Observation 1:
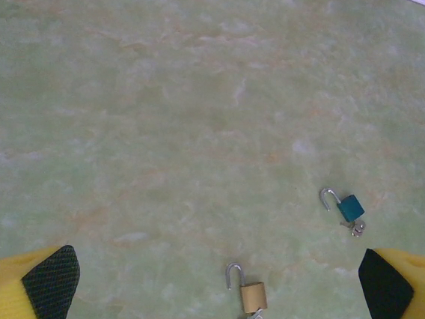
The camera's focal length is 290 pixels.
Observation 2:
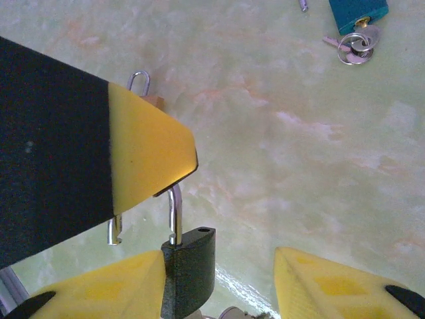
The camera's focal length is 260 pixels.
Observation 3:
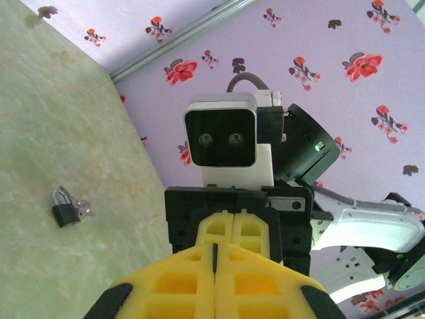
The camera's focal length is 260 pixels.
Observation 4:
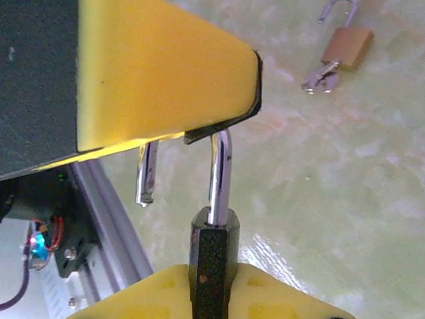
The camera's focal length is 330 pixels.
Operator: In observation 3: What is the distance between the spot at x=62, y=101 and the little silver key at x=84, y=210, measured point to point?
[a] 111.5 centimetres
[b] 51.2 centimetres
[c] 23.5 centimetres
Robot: c
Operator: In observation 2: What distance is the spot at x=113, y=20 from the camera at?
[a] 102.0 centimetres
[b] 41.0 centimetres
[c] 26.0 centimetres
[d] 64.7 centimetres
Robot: c
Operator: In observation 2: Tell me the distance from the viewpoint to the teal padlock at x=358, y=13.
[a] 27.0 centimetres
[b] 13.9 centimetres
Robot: b
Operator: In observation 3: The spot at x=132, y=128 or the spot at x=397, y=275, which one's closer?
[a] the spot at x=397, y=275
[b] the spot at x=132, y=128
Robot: a
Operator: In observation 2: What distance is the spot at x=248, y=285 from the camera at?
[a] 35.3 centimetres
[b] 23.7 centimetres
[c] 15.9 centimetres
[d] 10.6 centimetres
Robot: c
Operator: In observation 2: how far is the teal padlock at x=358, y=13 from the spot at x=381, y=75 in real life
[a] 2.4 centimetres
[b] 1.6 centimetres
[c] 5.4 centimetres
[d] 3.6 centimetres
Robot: d
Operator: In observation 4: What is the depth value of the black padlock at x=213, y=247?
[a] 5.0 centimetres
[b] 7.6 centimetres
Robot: b
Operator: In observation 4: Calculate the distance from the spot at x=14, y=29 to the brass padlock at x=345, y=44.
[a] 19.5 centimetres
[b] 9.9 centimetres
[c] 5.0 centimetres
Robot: a
